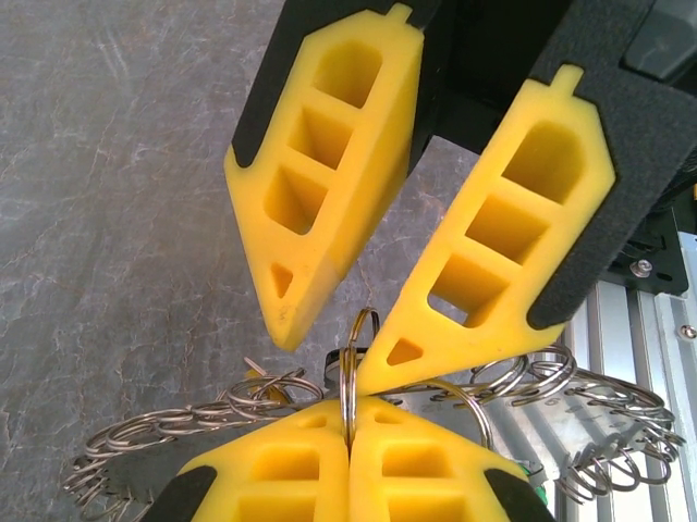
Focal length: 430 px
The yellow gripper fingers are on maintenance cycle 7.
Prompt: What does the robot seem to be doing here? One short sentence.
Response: It seems to be handling metal rings, possibly passing one between two grippers.

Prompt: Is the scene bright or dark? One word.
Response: Bright

Prompt: 600 mm — is the spot at pixel (190, 228) closer than that to the camera? (Y/N)
Response: Y

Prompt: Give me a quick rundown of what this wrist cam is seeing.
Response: Two pairs of yellow gripper fingers with cut-out holes meet near a bunch of linked metal rings. The lower pair is closed on a ring, while the upper pair is open around it. Behind them are a grey marbled surface on the left and silver metal rails on the right.

Prompt: The spot at pixel (428, 178) is how far from the camera?
Response: 363 mm

Prompt: What's the camera depth reading for the point @ (110, 163)?
Response: 346 mm

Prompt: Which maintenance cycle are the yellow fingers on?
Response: Cycle 7

